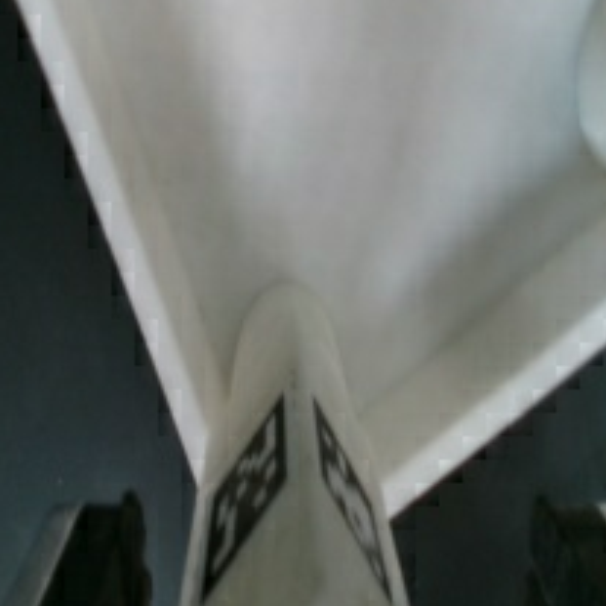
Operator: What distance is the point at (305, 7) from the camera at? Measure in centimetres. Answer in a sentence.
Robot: The estimated depth of the point at (305, 7) from the camera is 12.7 cm.
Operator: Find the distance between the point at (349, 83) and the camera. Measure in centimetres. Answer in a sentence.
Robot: Looking through the camera, the point at (349, 83) is about 13.1 cm away.
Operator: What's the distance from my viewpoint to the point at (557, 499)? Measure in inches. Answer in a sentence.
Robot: The point at (557, 499) has a depth from the camera of 6.4 in.
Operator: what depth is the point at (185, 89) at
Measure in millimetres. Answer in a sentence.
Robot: From the lens, the point at (185, 89) is about 128 mm away.
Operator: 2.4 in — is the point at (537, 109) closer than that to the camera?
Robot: nope
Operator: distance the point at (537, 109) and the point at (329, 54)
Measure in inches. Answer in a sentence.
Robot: The distance separating the point at (537, 109) and the point at (329, 54) is roughly 2.4 in.
